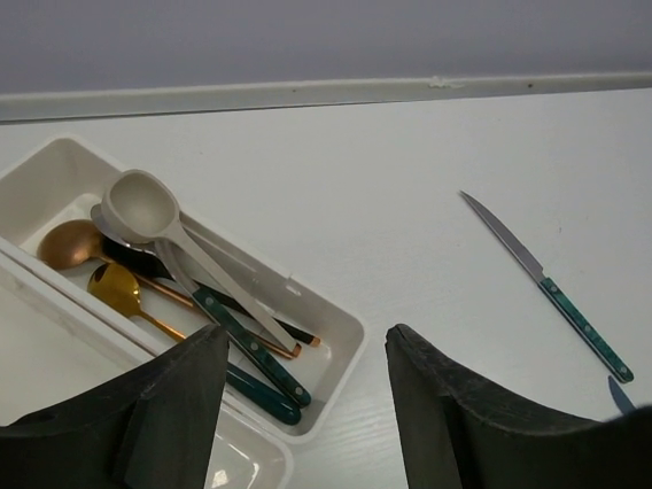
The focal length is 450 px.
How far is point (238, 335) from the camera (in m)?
0.321
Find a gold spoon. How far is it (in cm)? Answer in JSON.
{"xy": [75, 241], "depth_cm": 33.0}
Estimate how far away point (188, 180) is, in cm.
39.9
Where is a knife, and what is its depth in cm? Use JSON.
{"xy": [615, 366], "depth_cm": 39.9}
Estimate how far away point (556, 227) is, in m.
0.468
